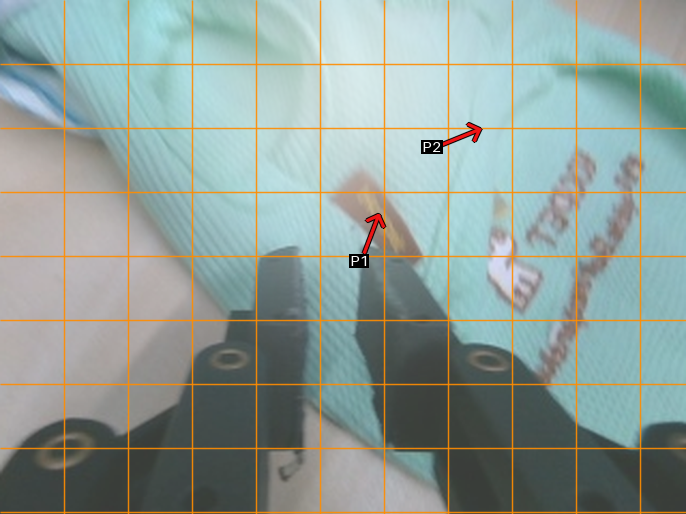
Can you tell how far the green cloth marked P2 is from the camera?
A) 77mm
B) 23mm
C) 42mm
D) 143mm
D) 143mm
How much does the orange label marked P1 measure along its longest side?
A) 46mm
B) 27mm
B) 27mm
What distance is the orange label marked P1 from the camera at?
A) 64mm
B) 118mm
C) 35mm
B) 118mm
